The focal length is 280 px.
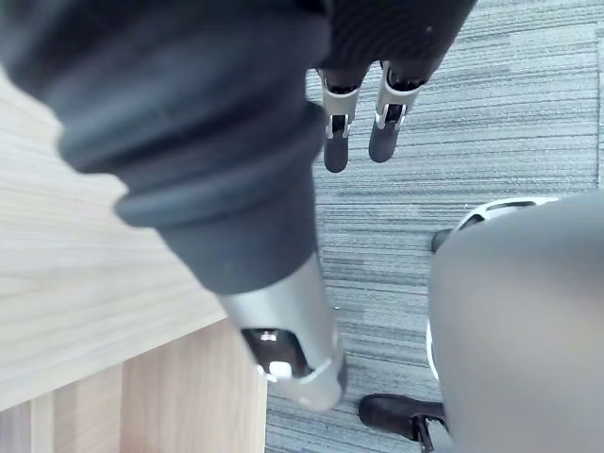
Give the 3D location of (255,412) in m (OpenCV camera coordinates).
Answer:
(-0.082, 0.369, 0.602)

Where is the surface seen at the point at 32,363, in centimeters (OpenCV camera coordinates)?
(-18.9, 9.1, 20.4)

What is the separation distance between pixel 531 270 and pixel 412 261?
453 mm

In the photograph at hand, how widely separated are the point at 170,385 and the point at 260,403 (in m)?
0.210

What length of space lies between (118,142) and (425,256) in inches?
22.99

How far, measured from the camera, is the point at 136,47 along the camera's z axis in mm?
33

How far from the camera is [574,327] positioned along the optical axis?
109mm

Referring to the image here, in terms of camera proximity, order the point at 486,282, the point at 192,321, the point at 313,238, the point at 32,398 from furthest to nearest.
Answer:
1. the point at 192,321
2. the point at 32,398
3. the point at 486,282
4. the point at 313,238

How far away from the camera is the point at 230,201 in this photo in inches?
1.79

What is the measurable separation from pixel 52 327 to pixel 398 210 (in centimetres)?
54.2

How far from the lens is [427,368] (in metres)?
0.546

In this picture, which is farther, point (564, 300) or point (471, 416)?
point (471, 416)

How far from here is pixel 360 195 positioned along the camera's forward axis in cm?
59.3

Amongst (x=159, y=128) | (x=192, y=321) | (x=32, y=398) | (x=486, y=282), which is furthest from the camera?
(x=192, y=321)

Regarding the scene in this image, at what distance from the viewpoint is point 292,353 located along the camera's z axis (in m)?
0.096

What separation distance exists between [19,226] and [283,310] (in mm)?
233

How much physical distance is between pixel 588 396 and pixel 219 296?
140 millimetres

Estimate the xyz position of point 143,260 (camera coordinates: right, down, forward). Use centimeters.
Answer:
(-15.5, 2.3, 29.4)

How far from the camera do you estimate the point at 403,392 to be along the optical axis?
55.7 centimetres

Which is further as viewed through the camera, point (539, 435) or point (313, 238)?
point (539, 435)

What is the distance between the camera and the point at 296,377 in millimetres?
104

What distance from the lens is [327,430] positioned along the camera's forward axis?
0.601 meters

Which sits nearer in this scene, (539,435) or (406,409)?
(539,435)
